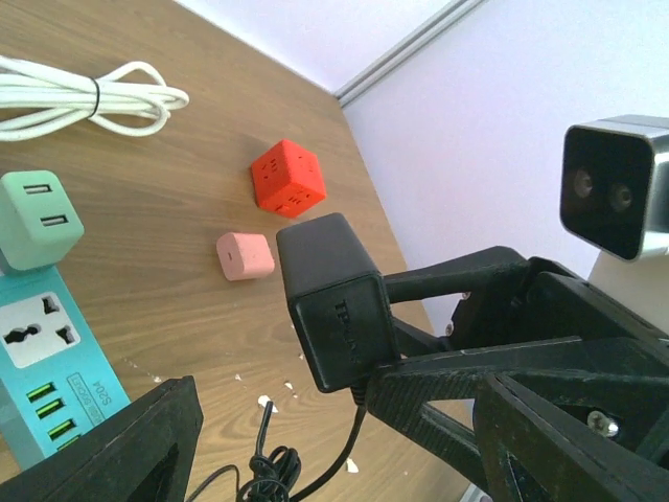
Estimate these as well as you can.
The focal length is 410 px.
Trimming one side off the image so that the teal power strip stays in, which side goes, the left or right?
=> Right.
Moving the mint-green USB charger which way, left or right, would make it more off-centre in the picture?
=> Left.
